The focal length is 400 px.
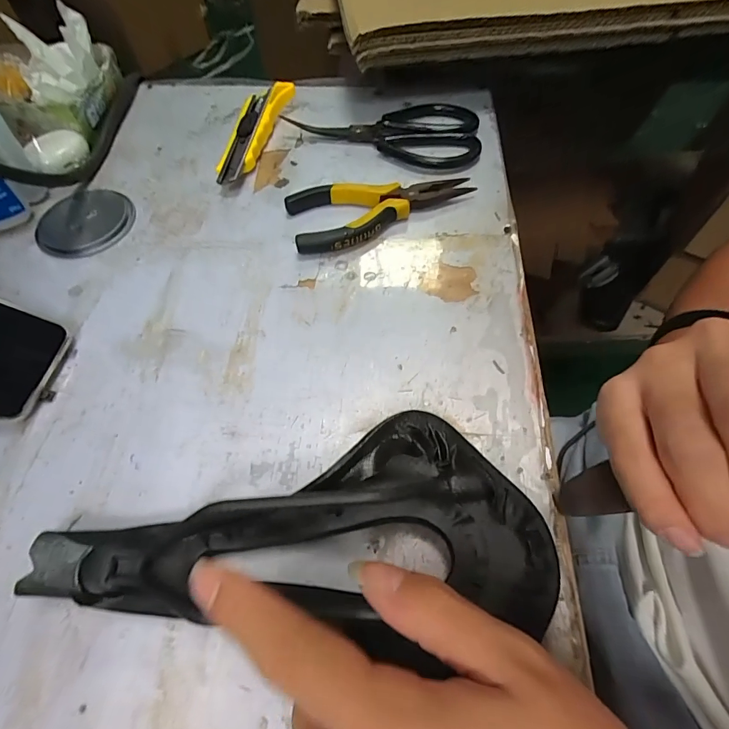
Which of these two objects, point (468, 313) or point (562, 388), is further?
point (562, 388)

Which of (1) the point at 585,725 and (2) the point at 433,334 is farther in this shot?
(2) the point at 433,334

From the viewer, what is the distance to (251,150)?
0.374 metres

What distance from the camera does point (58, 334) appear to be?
0.911ft

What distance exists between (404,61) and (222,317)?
303 millimetres

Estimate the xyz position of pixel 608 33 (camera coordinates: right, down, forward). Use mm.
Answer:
(226, -307, 384)

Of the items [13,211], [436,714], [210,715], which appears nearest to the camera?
[436,714]

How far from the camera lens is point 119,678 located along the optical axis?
187 millimetres

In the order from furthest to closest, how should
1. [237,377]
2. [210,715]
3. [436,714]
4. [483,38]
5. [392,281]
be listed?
[483,38] > [392,281] > [237,377] > [210,715] > [436,714]

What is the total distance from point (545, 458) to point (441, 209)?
222 millimetres

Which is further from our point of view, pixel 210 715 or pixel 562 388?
pixel 562 388

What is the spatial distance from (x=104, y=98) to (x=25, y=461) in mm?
378

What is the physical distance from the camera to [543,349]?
109.8 cm

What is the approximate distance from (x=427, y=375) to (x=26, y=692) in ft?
0.865

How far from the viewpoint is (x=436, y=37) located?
367 millimetres

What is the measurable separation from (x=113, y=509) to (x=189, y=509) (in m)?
0.046

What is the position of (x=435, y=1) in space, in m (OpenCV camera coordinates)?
(0.103, -0.526, 0.595)

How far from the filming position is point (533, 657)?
0.435 ft

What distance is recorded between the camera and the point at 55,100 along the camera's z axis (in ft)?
1.203

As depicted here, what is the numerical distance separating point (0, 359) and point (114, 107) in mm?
319

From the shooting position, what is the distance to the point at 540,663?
13.2cm

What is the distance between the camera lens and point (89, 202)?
357 mm

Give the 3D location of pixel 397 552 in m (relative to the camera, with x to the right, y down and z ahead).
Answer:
(0.017, 0.099, 0.211)
